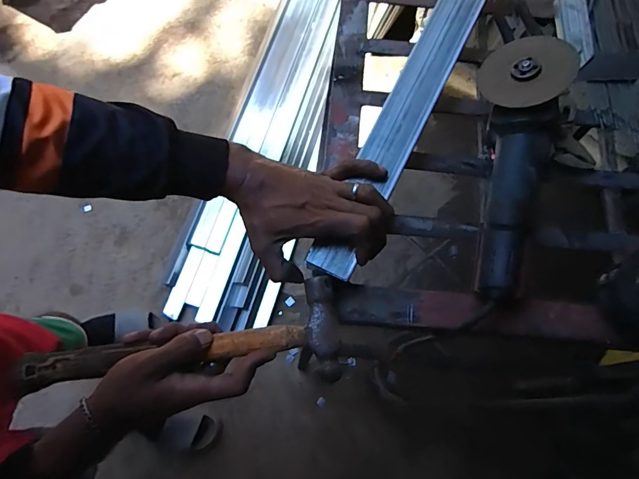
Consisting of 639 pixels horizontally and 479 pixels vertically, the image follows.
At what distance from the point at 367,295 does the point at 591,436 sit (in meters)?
1.128

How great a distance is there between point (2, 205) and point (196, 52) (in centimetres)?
91.6

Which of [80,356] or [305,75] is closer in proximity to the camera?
[80,356]

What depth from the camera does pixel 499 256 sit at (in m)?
0.394

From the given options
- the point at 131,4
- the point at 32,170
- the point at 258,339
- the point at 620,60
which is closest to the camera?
the point at 32,170

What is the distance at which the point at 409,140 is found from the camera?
1.433 ft

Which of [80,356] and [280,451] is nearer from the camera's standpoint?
[80,356]

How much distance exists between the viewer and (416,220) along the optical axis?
1.494ft

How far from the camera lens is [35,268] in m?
1.367

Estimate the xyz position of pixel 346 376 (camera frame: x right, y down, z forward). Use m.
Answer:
(0.084, 0.419, 1.248)

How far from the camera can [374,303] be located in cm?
42.8

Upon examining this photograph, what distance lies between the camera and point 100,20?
5.639 feet

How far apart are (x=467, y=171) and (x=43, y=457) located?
1.644ft

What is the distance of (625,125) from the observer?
0.501 meters

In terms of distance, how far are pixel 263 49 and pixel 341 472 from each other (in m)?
1.552

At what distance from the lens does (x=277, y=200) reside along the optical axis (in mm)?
390

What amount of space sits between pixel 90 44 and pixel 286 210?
178.9 centimetres

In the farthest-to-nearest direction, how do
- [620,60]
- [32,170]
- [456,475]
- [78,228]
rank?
[78,228], [456,475], [620,60], [32,170]

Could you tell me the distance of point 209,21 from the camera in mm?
1715

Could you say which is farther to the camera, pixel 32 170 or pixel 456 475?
pixel 456 475

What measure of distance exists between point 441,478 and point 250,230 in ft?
3.829

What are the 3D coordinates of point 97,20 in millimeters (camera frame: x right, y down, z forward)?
(-930, -917, 1710)

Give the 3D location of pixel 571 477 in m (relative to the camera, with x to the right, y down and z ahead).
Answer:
(0.694, 0.654, 1.125)
